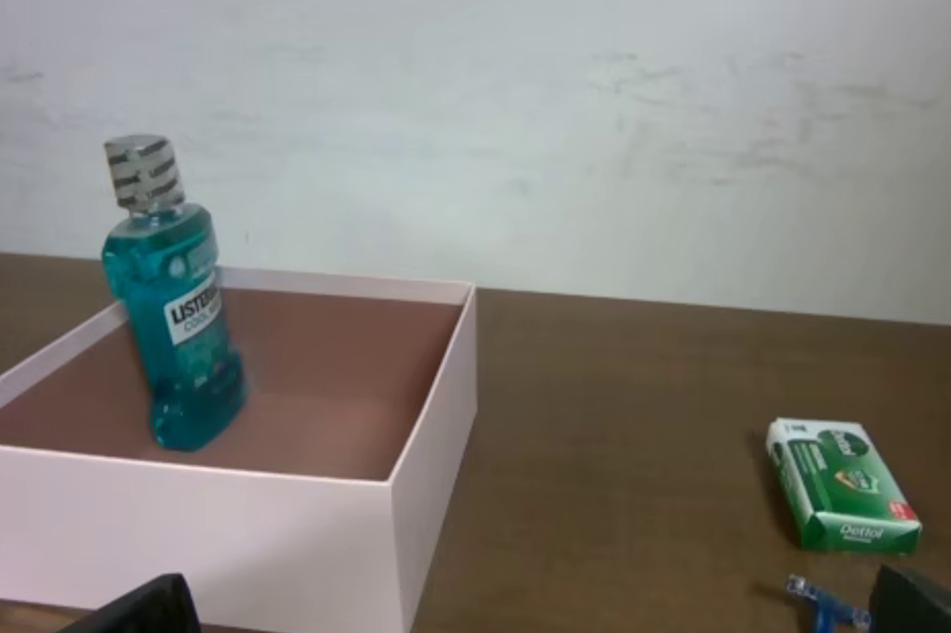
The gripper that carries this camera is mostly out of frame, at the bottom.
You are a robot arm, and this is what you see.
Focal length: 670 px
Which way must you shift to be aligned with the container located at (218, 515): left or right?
left
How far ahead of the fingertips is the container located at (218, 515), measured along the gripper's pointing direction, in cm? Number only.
13.4
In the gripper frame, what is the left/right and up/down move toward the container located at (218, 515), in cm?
11.5 to the left and 8.6 down
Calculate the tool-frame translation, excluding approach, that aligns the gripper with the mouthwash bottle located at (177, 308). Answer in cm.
18.3 to the left and 4.7 down
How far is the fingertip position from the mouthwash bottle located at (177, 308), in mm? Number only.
322
